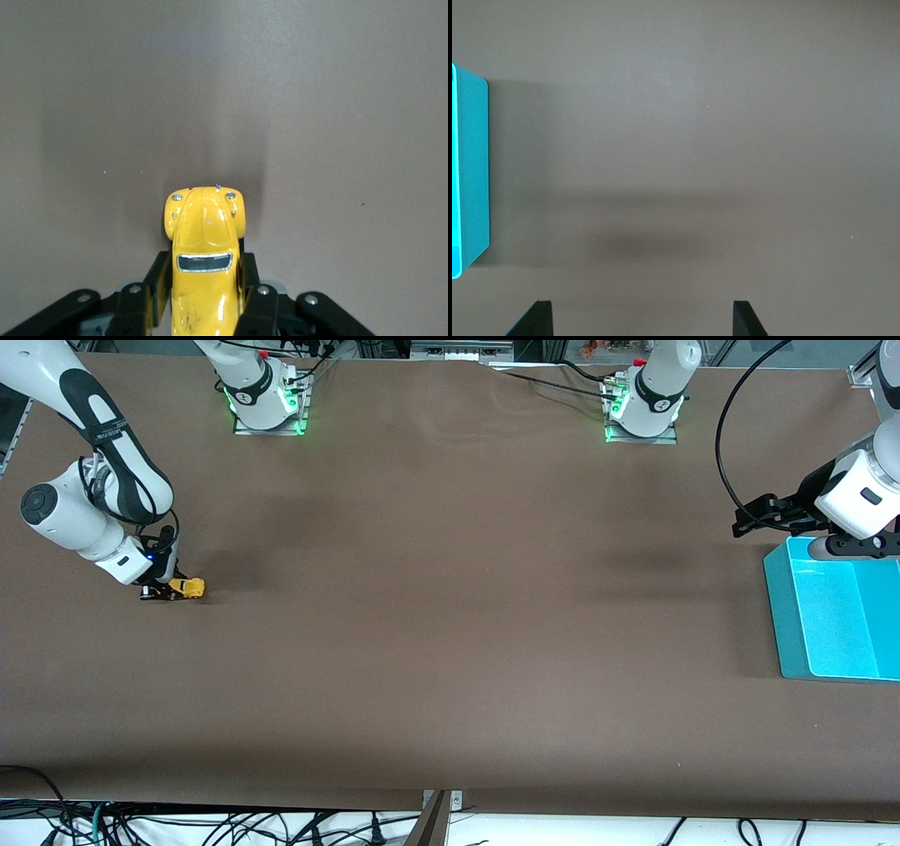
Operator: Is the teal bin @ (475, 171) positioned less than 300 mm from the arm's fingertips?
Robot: nope
